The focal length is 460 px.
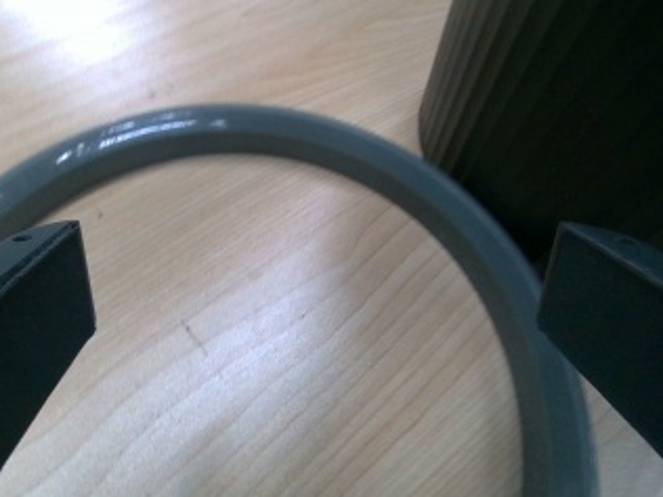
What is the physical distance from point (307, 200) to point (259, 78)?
0.087m

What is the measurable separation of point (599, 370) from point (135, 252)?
0.171 meters

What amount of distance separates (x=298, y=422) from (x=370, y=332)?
0.150 feet

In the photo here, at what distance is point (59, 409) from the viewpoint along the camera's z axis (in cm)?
15.6

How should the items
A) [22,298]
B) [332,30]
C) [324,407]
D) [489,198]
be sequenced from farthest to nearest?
1. [332,30]
2. [489,198]
3. [324,407]
4. [22,298]

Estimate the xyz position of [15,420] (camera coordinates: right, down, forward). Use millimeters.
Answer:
(-47, 26, 63)

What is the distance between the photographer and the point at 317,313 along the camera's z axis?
188 millimetres

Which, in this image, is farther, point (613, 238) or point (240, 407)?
point (240, 407)

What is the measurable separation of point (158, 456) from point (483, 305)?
14.2 centimetres

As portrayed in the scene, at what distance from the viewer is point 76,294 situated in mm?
80

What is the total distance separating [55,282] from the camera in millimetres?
73

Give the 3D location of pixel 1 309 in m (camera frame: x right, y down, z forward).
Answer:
(-0.047, 0.009, 0.060)

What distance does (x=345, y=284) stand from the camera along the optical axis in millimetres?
196

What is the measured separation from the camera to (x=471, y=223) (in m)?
0.197

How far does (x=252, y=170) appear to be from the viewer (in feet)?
0.722

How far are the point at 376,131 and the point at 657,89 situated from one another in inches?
5.26

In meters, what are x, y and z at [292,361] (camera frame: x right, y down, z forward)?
(-0.016, 0.044, 0.177)

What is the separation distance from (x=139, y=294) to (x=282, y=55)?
0.536 feet

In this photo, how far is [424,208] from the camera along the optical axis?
0.688 feet

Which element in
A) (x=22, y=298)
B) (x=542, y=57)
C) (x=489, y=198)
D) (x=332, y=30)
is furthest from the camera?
(x=332, y=30)

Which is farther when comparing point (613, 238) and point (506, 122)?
point (506, 122)

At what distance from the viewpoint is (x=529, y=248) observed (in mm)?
193

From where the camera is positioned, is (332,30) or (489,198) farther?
(332,30)
